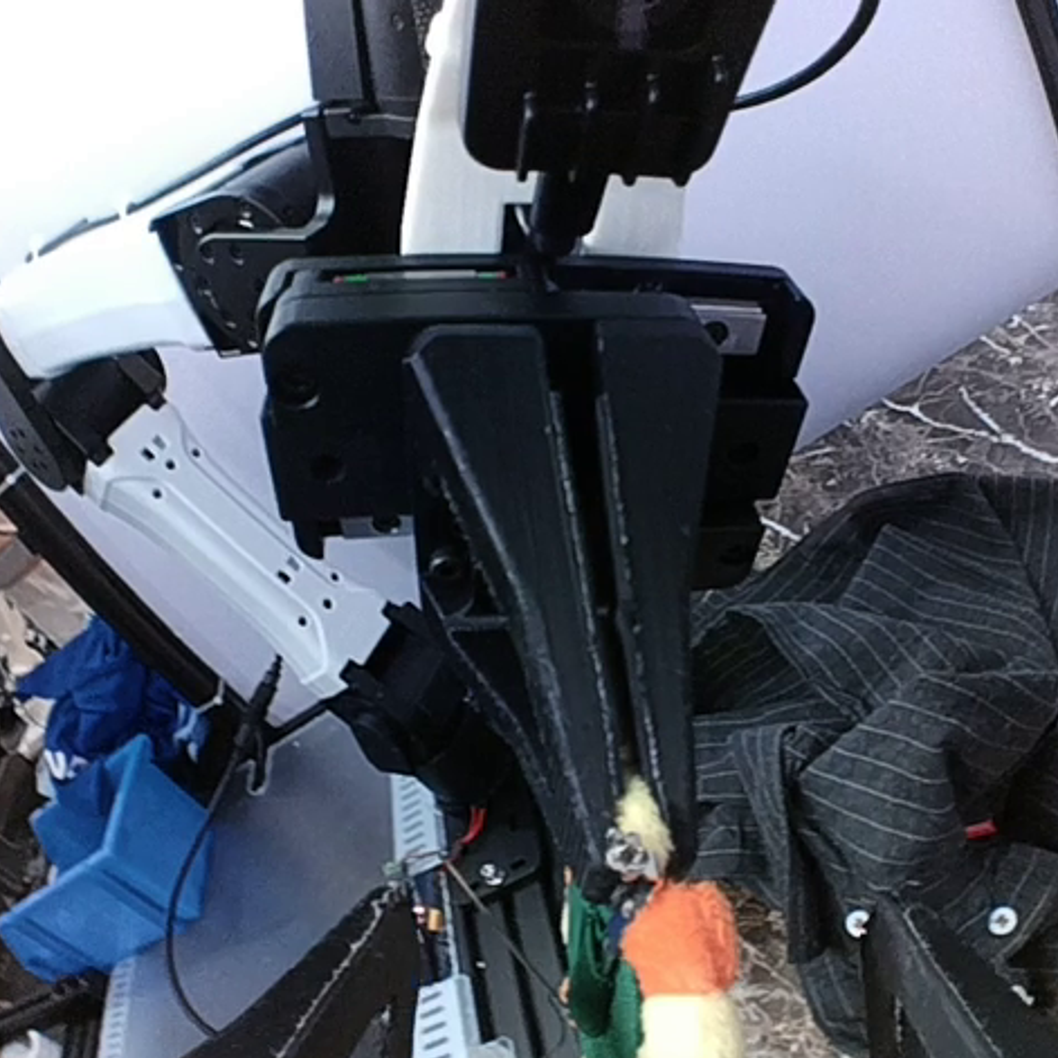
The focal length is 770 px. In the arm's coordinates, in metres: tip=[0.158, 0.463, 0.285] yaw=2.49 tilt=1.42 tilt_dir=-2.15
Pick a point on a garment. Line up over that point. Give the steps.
Garment: at (859, 776)
Going straight down, the gripper lands at: (645, 930)
Error right in the image ≈ 0.017 m
Error up in the image ≈ 0.126 m
Image right, in the arm's axes = (cos(yaw), sin(yaw)) = (cos(2.49), sin(2.49)) = (-0.795, 0.606)
Image up, in the arm's axes = (-sin(yaw), cos(yaw)) = (-0.606, -0.795)
Move = error right × image right + error up × image up = 0.017 × (-0.795, 0.606) + 0.126 × (-0.606, -0.795) = (-0.090, -0.090) m
New position = tip + move = (0.158, 0.463) + (-0.090, -0.090) = (0.068, 0.373) m
Distance to move = √((-0.090)² + (-0.090)²) = 0.127 m
Lined up already (within 0.02 m)? 0.127 ≥ 0.02, so no
